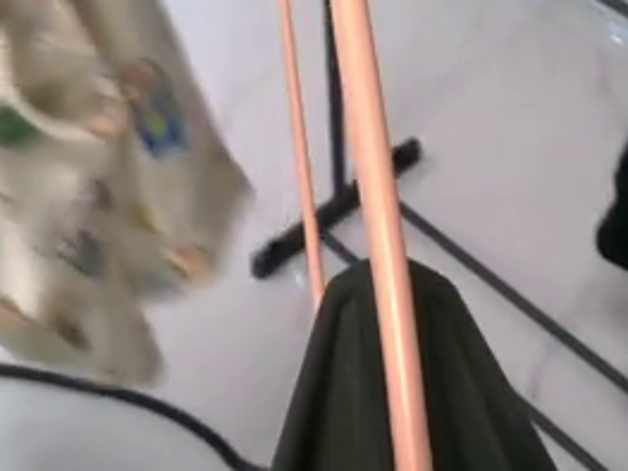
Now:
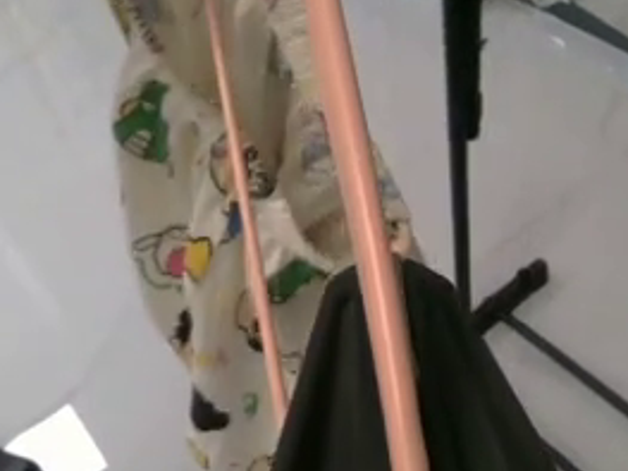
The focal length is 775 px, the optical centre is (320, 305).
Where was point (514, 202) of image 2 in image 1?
[391, 85]
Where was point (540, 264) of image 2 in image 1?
[414, 143]
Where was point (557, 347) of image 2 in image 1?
[430, 223]
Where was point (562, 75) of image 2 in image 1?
out of view
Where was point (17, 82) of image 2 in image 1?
out of view
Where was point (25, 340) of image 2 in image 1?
out of view
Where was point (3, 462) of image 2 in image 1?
out of view
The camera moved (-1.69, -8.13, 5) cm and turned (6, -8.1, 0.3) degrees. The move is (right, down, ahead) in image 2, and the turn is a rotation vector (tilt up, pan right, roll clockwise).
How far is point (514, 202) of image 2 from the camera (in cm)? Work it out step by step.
Same point in image 1: (391, 85)
Lens distortion: small
Without the rotation = (391, 85) rotated by (-6, 8.1, -0.3) degrees = (500, 166)
Parallax in y = 166 - 202 = -36 px
Pixels from centre = 166 - 305 = -139 px
Depth = (focal length * move down - pixels from centre * move ahead) / parallax = (775 * (-8.13) - (-139) * 5) / (-36) = (-6300.75 - (-695)) / (-36) = -5605.75 / (-36) = 155.7 cm
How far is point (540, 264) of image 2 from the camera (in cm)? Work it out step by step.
Same point in image 1: (414, 143)
Lens distortion: small
Without the rotation = (414, 143) rotated by (-6, 8.1, -0.3) degrees = (525, 222)
Parallax in y = 222 - 264 = -42 px
Pixels from centre = 222 - 305 = -83 px
Depth = (focal length * move down - pixels from centre * move ahead) / parallax = (775 * (-8.13) - (-83) * 5) / (-42) = (-6300.75 - (-415)) / (-42) = -5885.75 / (-42) = 140.1 cm
